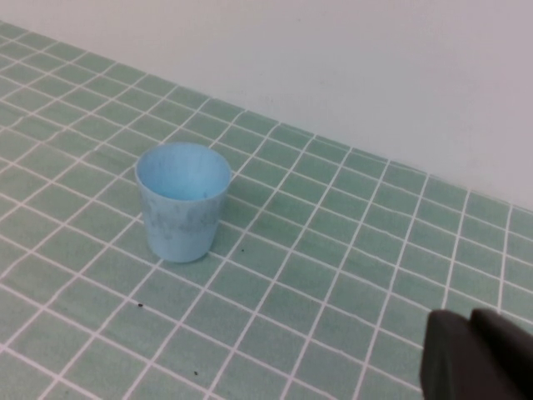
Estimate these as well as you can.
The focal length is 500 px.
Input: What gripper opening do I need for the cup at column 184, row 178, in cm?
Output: 6.8 cm
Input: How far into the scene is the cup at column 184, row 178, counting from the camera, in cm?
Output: 44.5 cm
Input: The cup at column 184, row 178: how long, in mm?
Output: 102 mm
